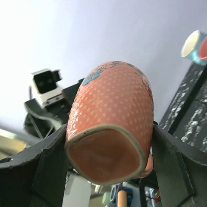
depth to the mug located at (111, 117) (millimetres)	104
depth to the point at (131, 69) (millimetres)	152
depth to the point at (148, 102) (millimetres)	130
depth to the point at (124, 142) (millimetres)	107
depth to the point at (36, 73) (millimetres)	338
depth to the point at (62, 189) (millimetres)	107
